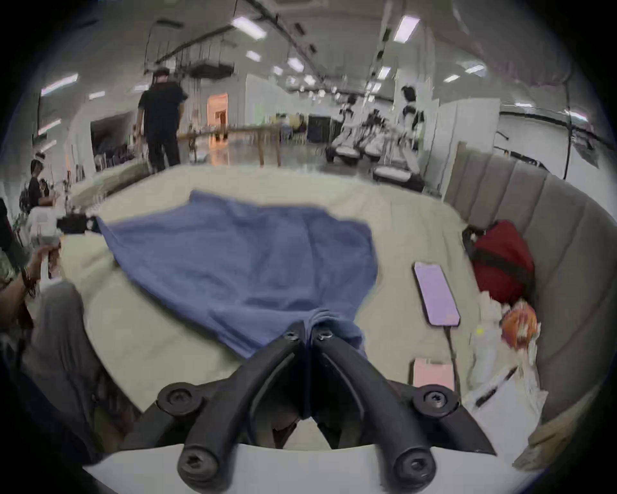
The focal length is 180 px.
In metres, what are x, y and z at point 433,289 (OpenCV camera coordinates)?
(0.250, 0.085, 0.303)

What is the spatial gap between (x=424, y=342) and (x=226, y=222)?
1.653 feet

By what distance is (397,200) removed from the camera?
27.95 inches

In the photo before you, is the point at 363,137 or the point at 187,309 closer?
the point at 187,309

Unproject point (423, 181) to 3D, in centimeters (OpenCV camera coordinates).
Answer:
(147.6, -84.1, 195.8)

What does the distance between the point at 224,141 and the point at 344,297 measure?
8307 mm

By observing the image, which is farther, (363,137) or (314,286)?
(363,137)

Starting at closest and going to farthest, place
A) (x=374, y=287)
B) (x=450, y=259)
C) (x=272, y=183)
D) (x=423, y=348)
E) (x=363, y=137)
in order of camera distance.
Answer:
(x=423, y=348)
(x=374, y=287)
(x=450, y=259)
(x=272, y=183)
(x=363, y=137)

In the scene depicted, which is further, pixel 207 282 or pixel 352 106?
pixel 352 106

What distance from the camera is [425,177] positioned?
10.312 feet

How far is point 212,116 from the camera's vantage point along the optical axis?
5598mm

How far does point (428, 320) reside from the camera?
0.256 meters

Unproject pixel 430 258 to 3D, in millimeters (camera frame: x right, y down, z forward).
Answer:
(307, 28, 395)

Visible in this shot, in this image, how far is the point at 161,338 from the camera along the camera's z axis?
0.623 ft

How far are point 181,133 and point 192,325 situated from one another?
2724 mm

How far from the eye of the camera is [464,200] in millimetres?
606

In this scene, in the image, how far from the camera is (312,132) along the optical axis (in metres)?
7.128

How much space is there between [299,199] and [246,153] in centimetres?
510.8

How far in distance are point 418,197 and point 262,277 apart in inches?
33.59

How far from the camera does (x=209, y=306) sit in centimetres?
22.8

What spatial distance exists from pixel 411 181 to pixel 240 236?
2286 mm

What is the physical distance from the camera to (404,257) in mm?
392

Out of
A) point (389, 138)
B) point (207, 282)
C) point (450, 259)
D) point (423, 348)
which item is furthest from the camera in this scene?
point (389, 138)
